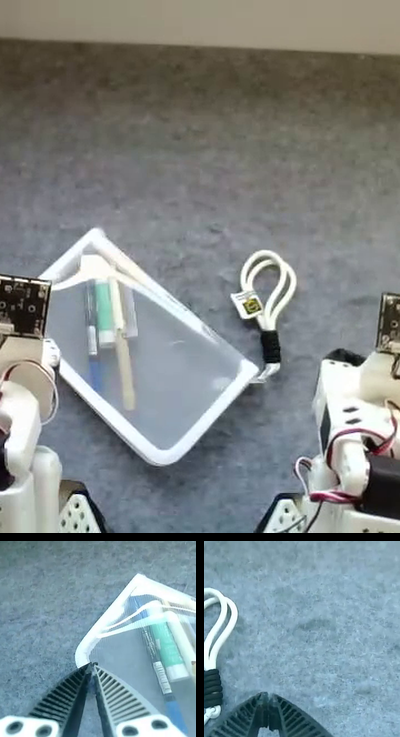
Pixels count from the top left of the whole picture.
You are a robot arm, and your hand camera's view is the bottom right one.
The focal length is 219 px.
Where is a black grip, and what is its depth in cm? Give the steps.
Position in the image: (210, 686)
Edge pixels: (208, 670), (213, 707)
Apparent span = sqrt((213 - 208)**2 + (707 - 670)**2) = 37 px
Physical span ~ 3.0 cm
Distance = focal length * physical span / apparent span = 219 * 3.0 / 37 = 17.8 cm
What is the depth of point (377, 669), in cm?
19.5
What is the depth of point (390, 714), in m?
0.181
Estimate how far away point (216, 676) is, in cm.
18.4
